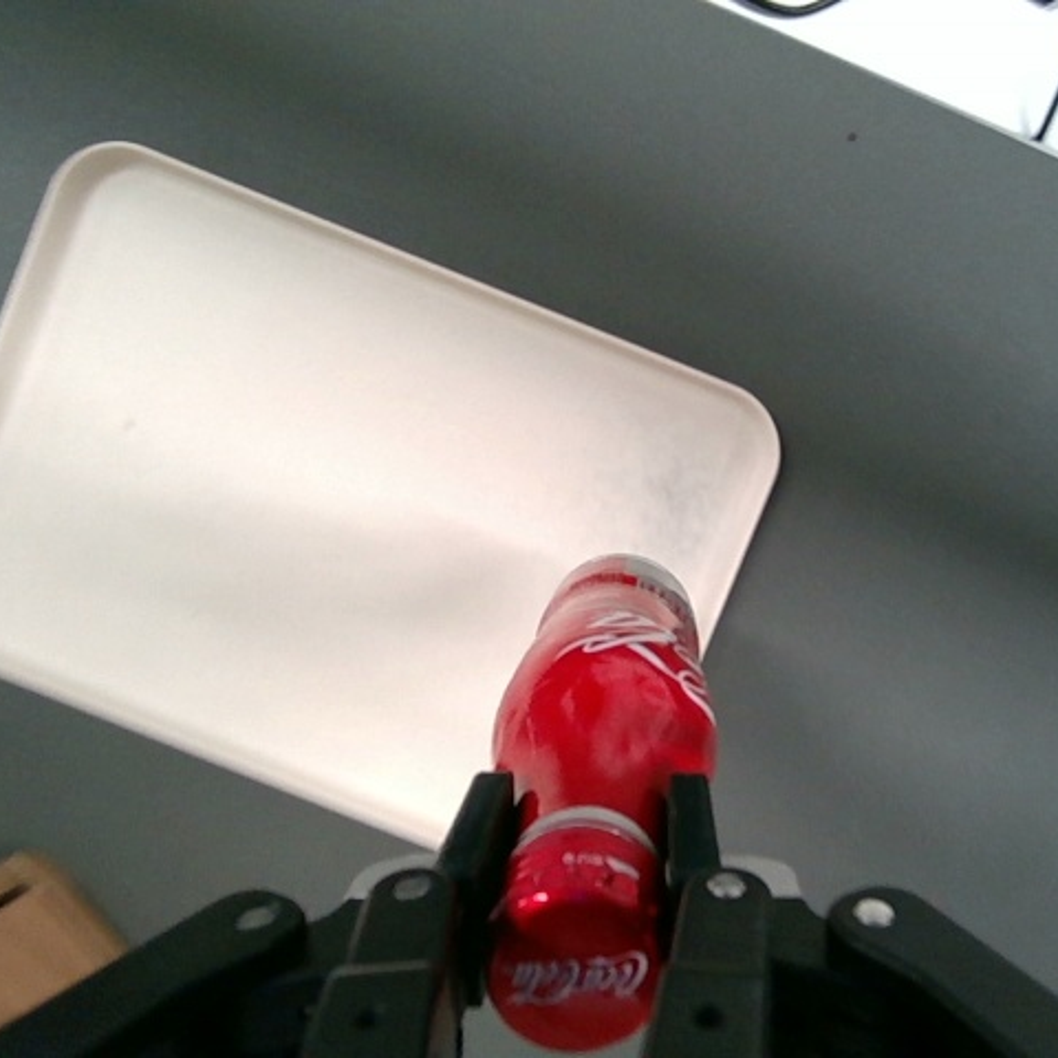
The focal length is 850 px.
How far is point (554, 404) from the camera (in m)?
0.426
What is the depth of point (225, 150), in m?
0.421
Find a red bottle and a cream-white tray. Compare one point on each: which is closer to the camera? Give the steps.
Red bottle: at (605, 715), depth ≈ 16.1 cm
Cream-white tray: at (276, 483), depth ≈ 42.5 cm
Compare the depths: 16.1 < 42.5
Closer: red bottle
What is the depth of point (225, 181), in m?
0.419
